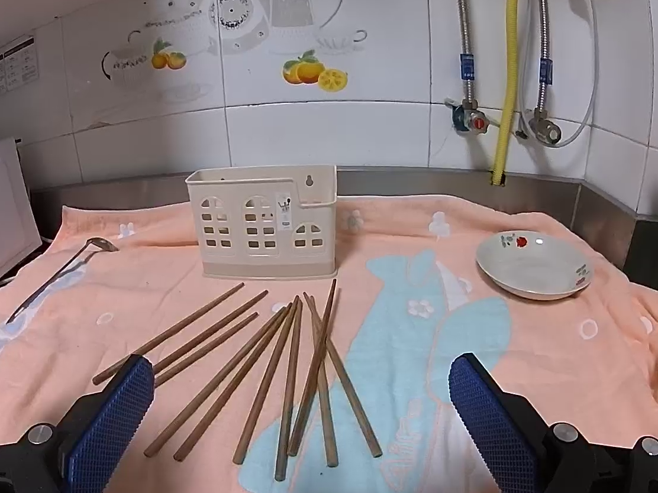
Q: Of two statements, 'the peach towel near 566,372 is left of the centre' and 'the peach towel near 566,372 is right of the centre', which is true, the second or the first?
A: The second
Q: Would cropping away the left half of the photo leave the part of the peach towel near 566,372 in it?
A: Yes
